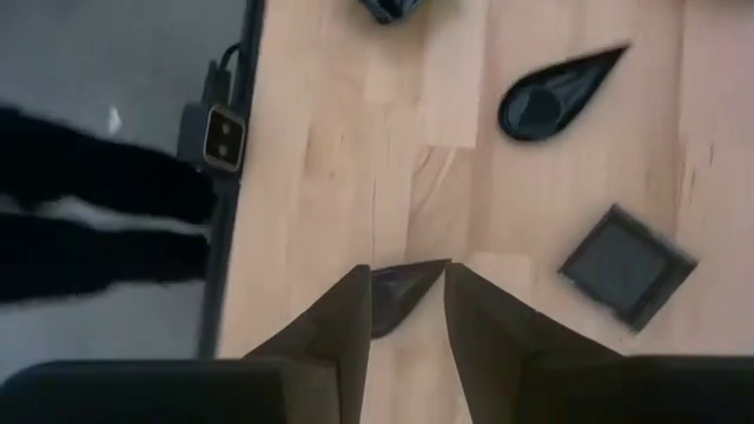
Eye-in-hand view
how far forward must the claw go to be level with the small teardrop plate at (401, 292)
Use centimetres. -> ~14.2 centimetres.
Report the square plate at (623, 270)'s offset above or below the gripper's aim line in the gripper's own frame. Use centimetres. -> Down: 7.1 centimetres.
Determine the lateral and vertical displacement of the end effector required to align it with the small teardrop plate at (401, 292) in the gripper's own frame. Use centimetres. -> Right: 0.9 centimetres, down: 9.3 centimetres.
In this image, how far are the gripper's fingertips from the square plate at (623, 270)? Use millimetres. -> ~220 millimetres.
